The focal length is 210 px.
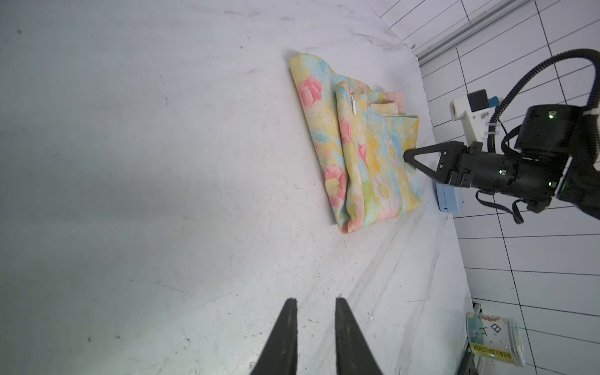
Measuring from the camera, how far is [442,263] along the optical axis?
436 millimetres

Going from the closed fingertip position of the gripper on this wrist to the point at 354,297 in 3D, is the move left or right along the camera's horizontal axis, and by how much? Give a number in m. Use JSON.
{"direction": "right", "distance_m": 0.048}

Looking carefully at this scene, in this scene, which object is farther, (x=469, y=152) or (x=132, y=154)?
(x=469, y=152)

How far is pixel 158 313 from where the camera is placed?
0.392 ft

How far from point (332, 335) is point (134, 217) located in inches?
7.40

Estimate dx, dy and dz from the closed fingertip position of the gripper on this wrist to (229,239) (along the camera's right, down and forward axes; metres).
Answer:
(-0.058, -0.016, 0.058)

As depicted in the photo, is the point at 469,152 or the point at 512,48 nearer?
the point at 469,152

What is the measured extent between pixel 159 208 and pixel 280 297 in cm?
10.8

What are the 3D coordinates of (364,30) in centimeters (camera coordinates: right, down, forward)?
(9.2, -25.5, 36.6)

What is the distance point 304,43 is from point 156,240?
23.6 cm

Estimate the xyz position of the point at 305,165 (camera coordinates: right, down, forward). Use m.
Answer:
(-0.005, -0.022, 0.215)

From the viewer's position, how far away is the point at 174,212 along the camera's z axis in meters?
0.132

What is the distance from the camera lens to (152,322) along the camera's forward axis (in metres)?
0.117

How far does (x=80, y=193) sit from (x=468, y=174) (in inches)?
16.06

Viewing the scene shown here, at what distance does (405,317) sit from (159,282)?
31.0 centimetres

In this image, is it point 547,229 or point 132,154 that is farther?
point 547,229

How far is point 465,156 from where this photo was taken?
1.031 ft

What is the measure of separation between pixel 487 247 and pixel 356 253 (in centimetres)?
54.4

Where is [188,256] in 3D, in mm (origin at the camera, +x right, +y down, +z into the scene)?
(-77, 40, 133)

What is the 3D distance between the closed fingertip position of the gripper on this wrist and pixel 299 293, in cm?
9.9

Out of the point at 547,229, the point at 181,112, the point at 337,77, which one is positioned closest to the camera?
the point at 181,112

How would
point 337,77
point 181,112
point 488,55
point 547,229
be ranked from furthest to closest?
point 488,55 > point 547,229 > point 337,77 > point 181,112

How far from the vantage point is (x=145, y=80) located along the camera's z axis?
5.22 inches

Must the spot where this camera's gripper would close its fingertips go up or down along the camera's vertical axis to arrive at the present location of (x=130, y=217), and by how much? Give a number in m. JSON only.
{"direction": "up", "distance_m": 0.035}

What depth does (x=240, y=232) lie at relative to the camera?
6.26 inches

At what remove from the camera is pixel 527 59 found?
0.521 meters

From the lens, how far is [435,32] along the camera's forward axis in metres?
0.587
